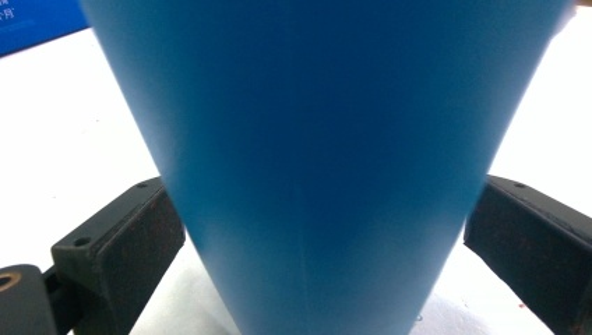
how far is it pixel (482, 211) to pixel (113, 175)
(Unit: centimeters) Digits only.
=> 15.9
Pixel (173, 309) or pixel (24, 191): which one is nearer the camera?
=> pixel (173, 309)
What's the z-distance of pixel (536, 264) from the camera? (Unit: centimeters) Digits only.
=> 6.7
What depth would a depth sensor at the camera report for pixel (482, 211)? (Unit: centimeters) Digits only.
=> 8.1
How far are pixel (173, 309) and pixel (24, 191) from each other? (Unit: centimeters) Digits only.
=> 10.8
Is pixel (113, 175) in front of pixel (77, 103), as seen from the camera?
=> yes
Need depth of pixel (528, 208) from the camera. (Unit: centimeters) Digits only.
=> 6.8
